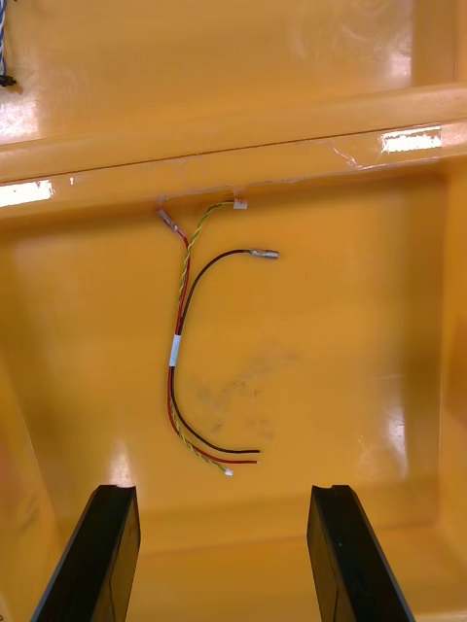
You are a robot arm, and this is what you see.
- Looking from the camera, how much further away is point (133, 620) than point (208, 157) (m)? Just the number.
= 0.101
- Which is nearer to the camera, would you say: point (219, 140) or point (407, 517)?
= point (219, 140)
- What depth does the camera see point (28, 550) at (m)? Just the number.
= 0.265
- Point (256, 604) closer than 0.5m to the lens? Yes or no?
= Yes.
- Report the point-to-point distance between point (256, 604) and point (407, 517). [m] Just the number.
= 0.137
